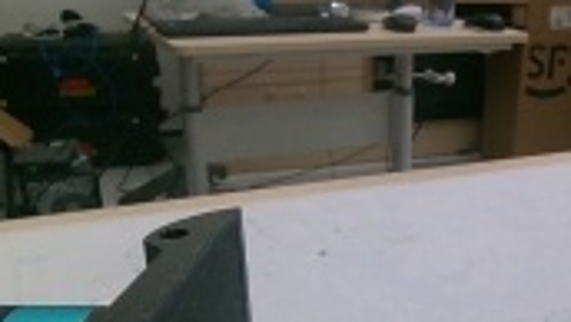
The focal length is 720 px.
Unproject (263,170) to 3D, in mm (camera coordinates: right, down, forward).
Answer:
(-64, 39, 2541)

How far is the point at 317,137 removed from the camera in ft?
6.799

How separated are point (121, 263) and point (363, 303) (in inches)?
5.14

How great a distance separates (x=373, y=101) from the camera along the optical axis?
6.894 ft

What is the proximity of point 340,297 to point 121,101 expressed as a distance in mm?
2552

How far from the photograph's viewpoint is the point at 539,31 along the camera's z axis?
8.563 feet

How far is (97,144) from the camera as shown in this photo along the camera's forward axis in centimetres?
282.1

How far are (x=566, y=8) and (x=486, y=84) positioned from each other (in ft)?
1.386

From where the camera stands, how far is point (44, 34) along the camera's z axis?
110.72 inches

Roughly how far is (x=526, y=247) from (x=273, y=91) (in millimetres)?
2223

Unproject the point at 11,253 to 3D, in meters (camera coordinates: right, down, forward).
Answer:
(-0.139, 0.050, 0.402)

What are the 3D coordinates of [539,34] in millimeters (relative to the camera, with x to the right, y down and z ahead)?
(937, -472, 2615)

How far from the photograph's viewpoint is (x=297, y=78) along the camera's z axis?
100.02 inches

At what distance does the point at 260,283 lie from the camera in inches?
13.90

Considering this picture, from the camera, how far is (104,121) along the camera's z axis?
2.808 m

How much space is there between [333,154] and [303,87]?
38.9 cm

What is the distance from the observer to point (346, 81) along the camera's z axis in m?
2.526
